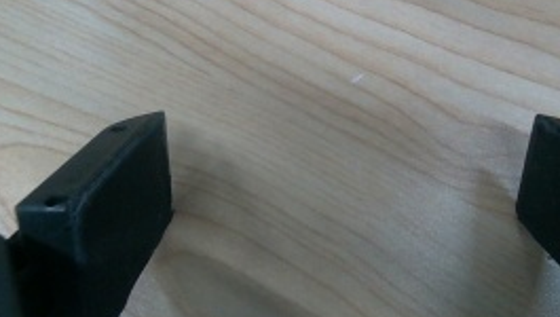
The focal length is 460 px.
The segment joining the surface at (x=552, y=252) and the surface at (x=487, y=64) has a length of 0.052 meters.
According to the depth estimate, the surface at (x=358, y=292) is 0.095 meters from the camera.
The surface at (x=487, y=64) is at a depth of 0.116 meters.
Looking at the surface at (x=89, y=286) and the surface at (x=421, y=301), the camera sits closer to the surface at (x=89, y=286).
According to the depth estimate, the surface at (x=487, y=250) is 0.097 meters from the camera.
